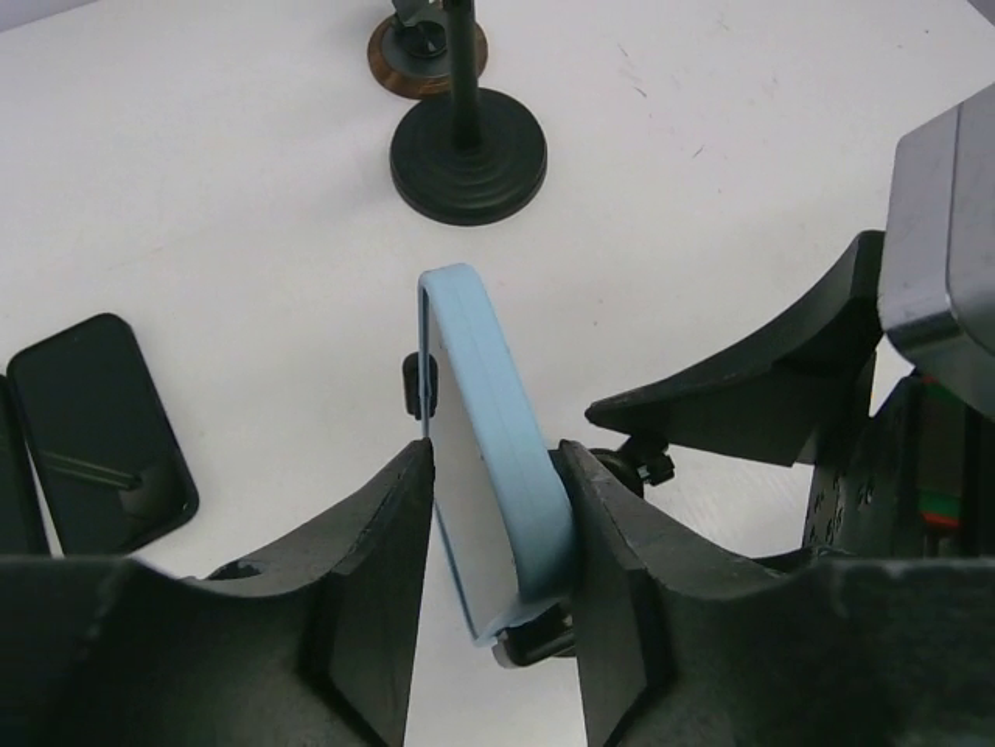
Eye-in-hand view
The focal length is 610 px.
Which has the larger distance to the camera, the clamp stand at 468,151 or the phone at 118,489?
The clamp stand lies farther out.
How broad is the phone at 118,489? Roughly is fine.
About 3 inches, judging by the image.
